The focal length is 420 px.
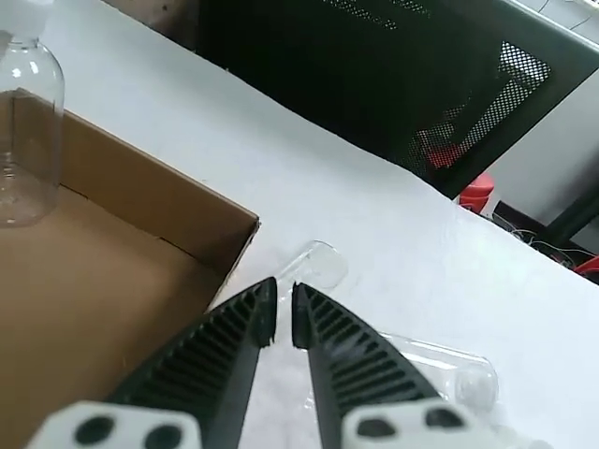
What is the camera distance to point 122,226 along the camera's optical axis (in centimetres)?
25.1

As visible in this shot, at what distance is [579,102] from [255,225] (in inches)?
68.65

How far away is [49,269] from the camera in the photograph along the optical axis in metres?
0.214

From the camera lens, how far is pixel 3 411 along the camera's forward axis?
166 millimetres

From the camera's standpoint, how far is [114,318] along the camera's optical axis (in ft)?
0.692

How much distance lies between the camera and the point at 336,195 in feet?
1.211

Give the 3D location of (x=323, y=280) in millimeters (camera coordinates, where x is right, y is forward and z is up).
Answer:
(11, 291, -38)

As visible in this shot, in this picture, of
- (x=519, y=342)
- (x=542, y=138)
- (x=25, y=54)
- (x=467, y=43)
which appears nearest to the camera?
(x=25, y=54)

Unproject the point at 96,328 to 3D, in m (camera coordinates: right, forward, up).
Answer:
(-0.102, 0.204, -0.050)

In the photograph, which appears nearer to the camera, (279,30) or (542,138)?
(279,30)

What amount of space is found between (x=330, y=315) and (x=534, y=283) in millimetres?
350

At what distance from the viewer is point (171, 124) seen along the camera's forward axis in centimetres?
34.5

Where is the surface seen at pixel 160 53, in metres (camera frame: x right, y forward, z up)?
(-0.145, 0.417, 0.168)

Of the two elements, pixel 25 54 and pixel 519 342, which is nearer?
pixel 25 54

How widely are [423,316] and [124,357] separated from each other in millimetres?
201

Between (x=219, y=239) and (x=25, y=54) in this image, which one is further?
(x=219, y=239)

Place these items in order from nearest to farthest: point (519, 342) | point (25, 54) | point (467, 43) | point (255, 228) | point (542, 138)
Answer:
point (25, 54) < point (255, 228) < point (519, 342) < point (467, 43) < point (542, 138)

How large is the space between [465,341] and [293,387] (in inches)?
5.76

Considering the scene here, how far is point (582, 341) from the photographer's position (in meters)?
0.368

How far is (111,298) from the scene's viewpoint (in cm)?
21.8

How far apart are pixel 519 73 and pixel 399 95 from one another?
0.131 m

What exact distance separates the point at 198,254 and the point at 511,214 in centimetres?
190.1

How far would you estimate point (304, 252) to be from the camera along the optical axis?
30.4 centimetres
